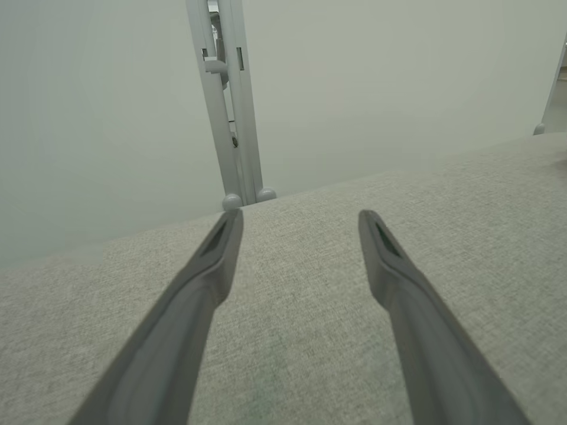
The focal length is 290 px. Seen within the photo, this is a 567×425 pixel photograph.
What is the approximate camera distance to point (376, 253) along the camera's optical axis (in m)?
0.086

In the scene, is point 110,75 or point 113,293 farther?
point 110,75

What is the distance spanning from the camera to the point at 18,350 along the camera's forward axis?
14.5 cm

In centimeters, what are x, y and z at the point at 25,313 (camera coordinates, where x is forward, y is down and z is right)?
(16.9, 6.0, -15.2)

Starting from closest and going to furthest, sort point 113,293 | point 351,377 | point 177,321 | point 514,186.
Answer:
point 177,321 < point 351,377 < point 113,293 < point 514,186

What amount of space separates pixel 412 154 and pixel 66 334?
2.385 feet

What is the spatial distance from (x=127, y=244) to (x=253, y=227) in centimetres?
10.1

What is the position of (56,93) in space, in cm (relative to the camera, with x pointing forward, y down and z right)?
(41.9, -17.6, -33.6)

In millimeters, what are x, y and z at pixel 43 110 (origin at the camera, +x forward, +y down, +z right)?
(422, -152, -357)

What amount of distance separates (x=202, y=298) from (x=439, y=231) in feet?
0.594

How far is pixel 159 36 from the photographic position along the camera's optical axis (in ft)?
1.418

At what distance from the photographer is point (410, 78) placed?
59.9cm

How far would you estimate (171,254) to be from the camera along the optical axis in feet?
0.688

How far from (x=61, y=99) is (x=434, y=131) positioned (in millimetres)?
755

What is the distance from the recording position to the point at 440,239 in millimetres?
190

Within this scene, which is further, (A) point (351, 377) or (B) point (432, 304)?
(A) point (351, 377)

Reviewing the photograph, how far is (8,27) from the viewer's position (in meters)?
0.366

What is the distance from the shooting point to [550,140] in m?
0.367

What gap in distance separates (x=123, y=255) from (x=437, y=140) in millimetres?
740

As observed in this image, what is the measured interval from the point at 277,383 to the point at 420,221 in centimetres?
15.4

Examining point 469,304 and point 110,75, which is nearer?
point 469,304

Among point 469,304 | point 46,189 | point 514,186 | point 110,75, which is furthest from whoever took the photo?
point 46,189

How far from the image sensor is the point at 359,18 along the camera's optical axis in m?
0.506
